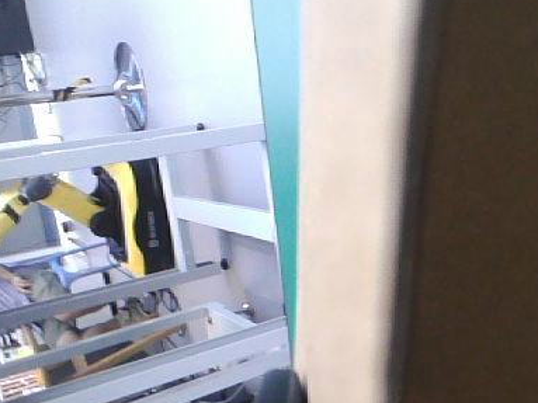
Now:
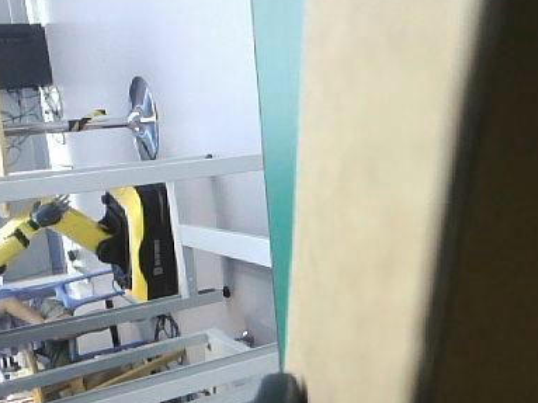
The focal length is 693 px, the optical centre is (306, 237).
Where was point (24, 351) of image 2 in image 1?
[23, 328]
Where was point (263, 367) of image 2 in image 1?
[266, 344]
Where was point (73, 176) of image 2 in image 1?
[61, 153]
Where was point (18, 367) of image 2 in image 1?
[18, 344]
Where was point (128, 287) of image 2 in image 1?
[124, 260]
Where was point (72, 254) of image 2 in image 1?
[66, 226]
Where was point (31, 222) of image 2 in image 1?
[21, 197]
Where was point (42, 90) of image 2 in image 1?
[25, 58]
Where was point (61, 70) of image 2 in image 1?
[42, 37]
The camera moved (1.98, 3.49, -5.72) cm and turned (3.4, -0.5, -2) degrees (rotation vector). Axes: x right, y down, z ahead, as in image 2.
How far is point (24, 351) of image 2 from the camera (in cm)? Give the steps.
In image 1: (23, 328)
Lens distortion: small
Corrected for the turn = (23, 328) rotated by (-3.4, 0.5, 2) degrees = (24, 360)
Shift in y = 360 - 351 = 9 px, too small to triangulate
Estimated depth ~ 343.2 cm
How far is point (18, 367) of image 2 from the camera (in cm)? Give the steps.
In image 1: (18, 344)
Lens distortion: small
Corrected for the turn = (18, 344) rotated by (-3.4, 0.5, 2) degrees = (18, 376)
Shift in y = 376 - 367 = 9 px, too small to triangulate
Estimated depth ~ 342.3 cm
